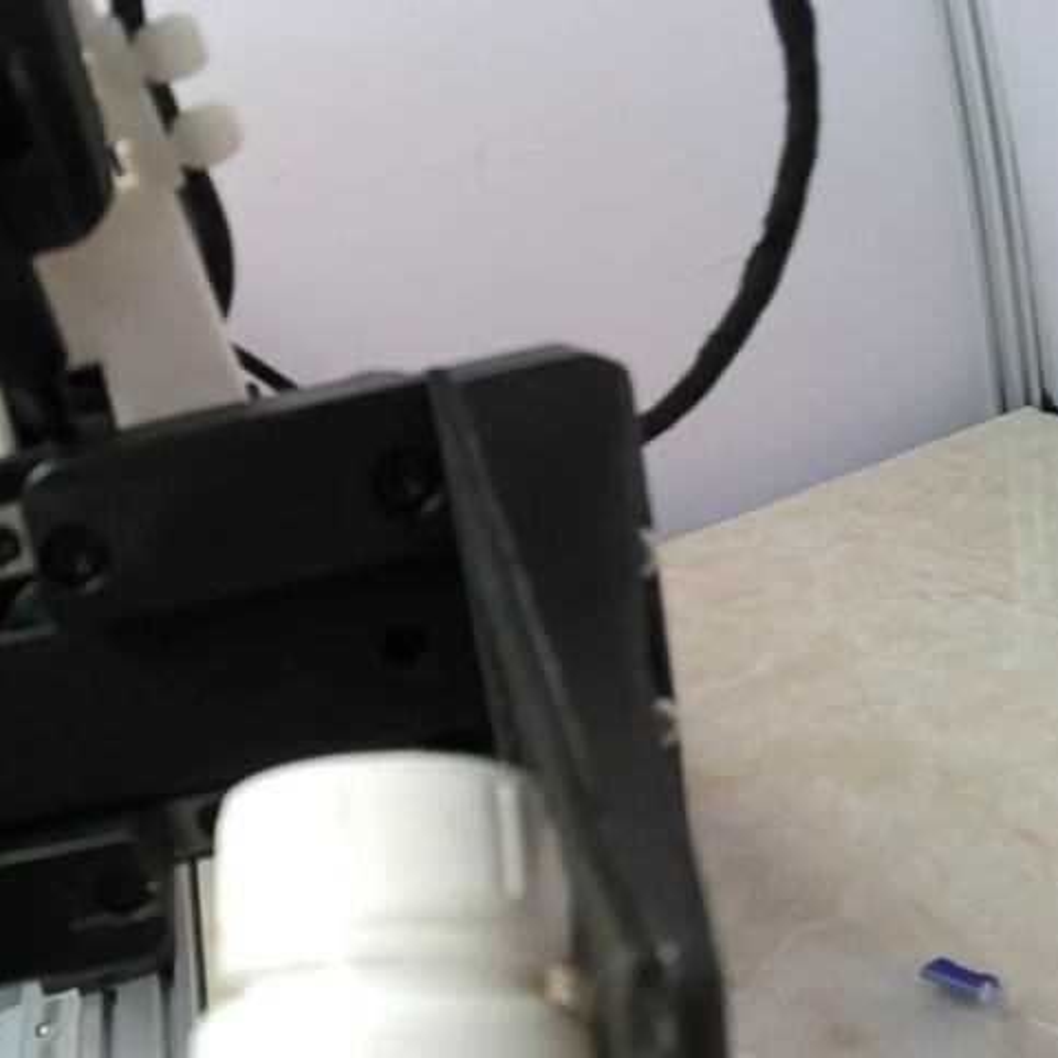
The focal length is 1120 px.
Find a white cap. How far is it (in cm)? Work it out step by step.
Pixel: (382, 858)
Opposite edges: (384, 754), (394, 961)
Size in the image = √((394 - 384)² + (961 - 754)²) = 207 px
Physical size ≈ 1.6 cm
Depth = focal length · physical size / size in the image = 1120 · 1.6 / 207 = 8.7 cm
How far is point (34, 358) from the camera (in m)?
0.136
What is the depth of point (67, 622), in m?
0.131
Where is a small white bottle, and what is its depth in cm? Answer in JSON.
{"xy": [393, 913], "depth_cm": 7.8}
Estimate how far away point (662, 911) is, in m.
0.067
